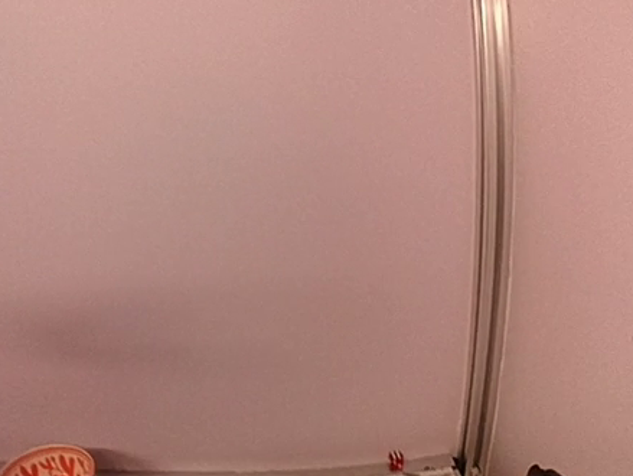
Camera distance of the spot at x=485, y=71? The spot at x=485, y=71 sits about 464 mm away.
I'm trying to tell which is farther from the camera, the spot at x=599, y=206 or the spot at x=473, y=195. The farther one is the spot at x=473, y=195.
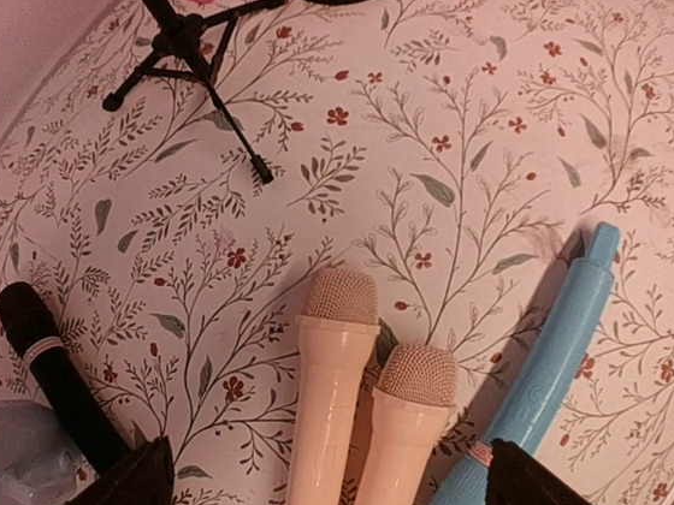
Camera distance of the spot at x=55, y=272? The spot at x=55, y=272 sits about 301 mm away.
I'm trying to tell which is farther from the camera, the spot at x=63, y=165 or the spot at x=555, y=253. The farther one is the spot at x=63, y=165.
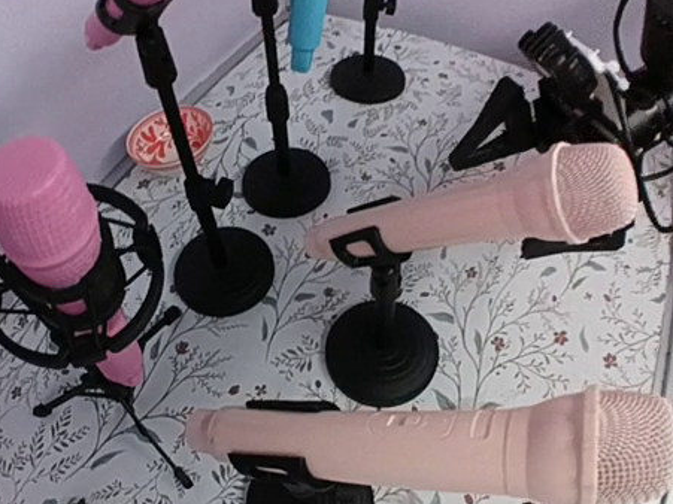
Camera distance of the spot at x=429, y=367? The spot at x=429, y=367 sits about 481 mm away.
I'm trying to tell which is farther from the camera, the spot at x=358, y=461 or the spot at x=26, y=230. The farther one is the spot at x=358, y=461.
